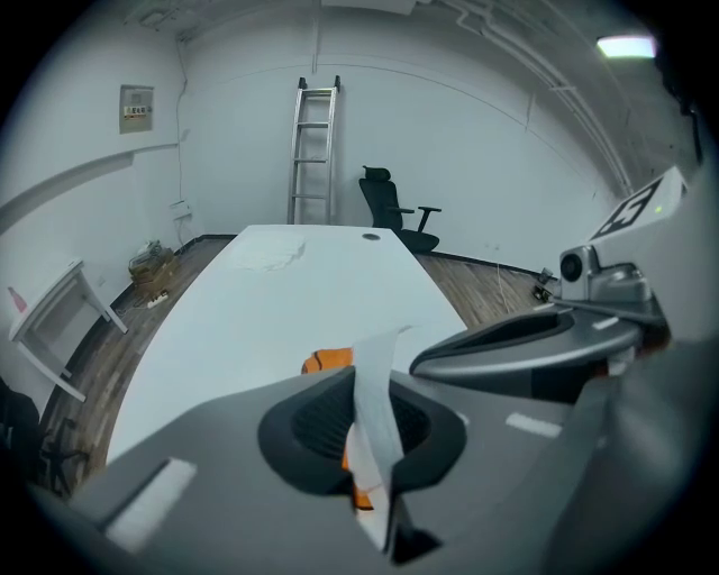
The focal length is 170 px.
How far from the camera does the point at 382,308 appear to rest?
30.6 centimetres

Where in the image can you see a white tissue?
(378, 371)

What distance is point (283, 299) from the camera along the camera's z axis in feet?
0.98

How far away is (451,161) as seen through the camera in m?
1.38

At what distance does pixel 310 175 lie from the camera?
4.956ft

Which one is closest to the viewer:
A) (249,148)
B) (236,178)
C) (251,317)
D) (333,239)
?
(251,317)

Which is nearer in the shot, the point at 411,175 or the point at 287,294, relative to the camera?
the point at 287,294

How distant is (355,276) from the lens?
0.38m

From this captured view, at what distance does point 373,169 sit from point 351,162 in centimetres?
27.0

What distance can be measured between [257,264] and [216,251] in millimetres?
1966

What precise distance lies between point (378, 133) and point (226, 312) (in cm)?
184.8

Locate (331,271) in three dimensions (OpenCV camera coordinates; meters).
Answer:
(-0.051, -0.032, 0.384)

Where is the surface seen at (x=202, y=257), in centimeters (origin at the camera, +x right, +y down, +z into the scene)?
(-173.5, -31.3, 154.4)

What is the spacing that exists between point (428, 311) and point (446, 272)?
5.800 ft

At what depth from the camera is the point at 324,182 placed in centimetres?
155.1

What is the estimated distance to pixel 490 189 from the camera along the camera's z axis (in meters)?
1.50

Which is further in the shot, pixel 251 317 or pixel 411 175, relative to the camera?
pixel 411 175

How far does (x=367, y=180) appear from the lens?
53.26 inches
